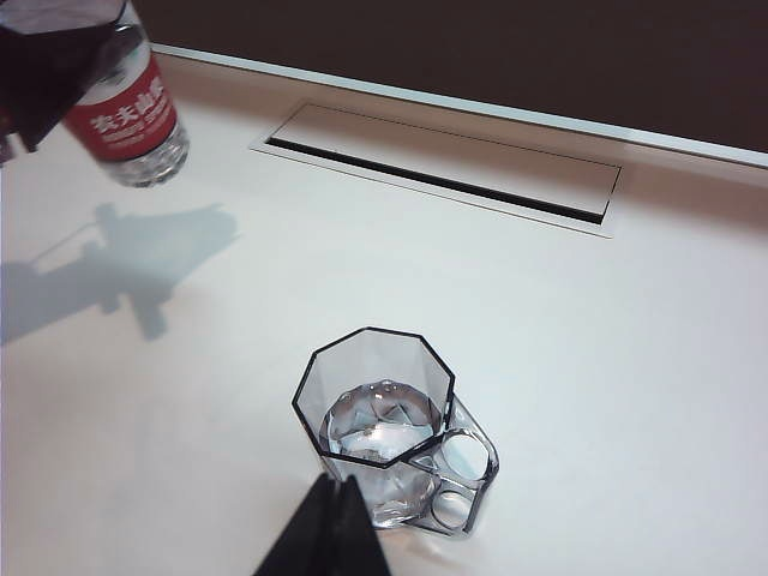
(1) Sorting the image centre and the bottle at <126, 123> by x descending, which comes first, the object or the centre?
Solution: The centre.
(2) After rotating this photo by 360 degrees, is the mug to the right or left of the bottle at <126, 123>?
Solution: Right.
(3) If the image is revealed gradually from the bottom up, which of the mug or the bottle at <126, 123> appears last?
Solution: The bottle.
